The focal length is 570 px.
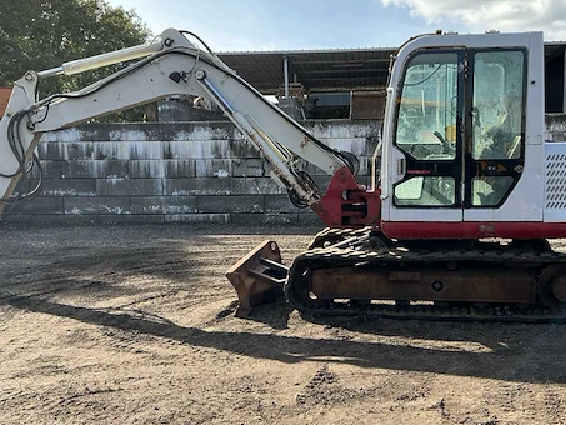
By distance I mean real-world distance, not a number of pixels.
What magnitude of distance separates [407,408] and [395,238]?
2.11m

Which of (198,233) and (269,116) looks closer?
(269,116)

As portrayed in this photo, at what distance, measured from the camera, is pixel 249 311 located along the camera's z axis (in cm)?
588

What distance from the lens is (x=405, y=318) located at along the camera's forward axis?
5.42m

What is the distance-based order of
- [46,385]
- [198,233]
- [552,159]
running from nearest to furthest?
[46,385] < [552,159] < [198,233]

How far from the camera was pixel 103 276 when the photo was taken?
8001mm

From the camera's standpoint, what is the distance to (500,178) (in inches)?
203

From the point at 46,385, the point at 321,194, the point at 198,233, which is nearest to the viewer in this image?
the point at 46,385

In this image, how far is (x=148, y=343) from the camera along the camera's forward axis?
518cm

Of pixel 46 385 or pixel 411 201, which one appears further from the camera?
pixel 411 201

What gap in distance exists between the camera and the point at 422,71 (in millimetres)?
5268

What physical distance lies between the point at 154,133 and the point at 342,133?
13.4 feet

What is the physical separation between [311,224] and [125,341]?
24.1 feet

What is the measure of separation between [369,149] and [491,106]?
6.94 metres

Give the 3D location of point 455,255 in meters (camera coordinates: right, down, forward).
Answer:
(1.62, 0.41, 5.25)

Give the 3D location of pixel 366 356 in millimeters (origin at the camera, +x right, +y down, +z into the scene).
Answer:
(690, 1188, 4604)

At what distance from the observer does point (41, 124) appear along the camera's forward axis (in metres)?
6.87

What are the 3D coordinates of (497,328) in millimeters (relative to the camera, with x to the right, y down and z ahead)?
(2008, 1079, 5170)

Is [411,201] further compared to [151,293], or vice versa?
[151,293]

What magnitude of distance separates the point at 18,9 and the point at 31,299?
17565 millimetres

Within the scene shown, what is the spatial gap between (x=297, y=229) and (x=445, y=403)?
27.2 feet

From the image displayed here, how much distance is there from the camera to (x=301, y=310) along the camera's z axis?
18.6ft

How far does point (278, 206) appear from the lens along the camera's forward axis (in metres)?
12.4
